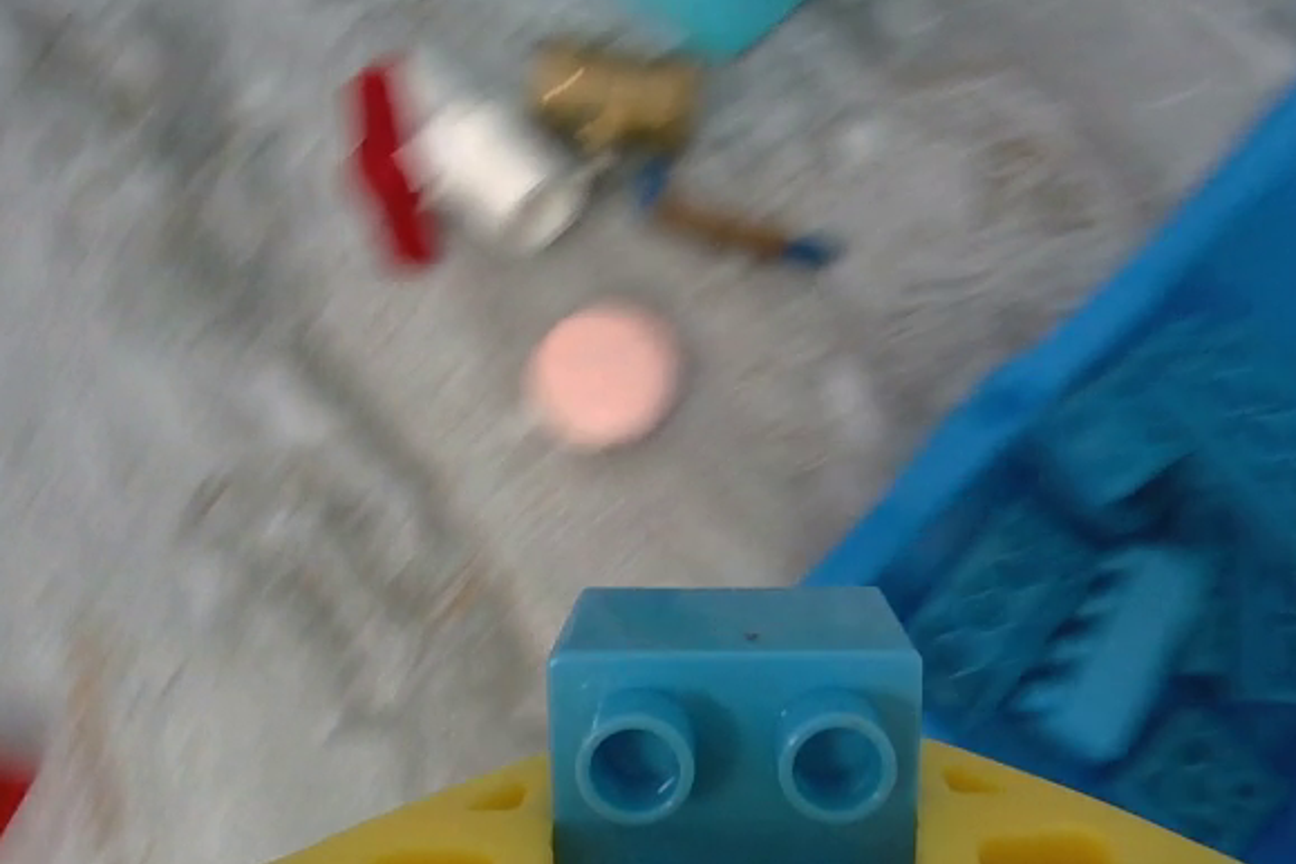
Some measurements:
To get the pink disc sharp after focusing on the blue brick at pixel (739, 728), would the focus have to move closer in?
no
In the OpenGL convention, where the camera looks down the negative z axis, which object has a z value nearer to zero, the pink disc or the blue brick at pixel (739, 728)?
the blue brick
